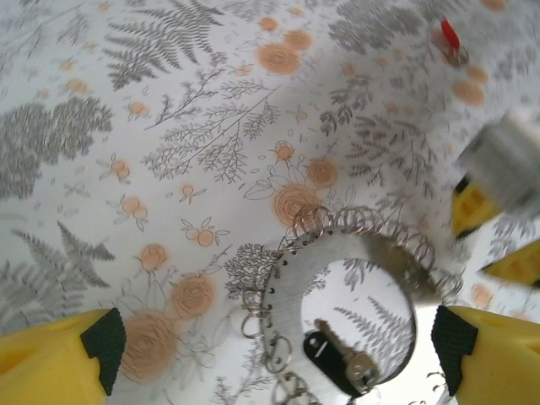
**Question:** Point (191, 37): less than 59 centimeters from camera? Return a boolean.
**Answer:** true

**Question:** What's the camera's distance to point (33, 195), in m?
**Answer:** 0.237 meters

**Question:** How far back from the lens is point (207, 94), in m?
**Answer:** 0.307 meters

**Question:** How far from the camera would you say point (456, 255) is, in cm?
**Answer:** 27.2 centimeters

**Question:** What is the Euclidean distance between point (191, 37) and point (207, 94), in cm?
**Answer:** 8.1 centimeters

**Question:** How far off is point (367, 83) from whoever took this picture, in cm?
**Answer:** 35.0 centimeters

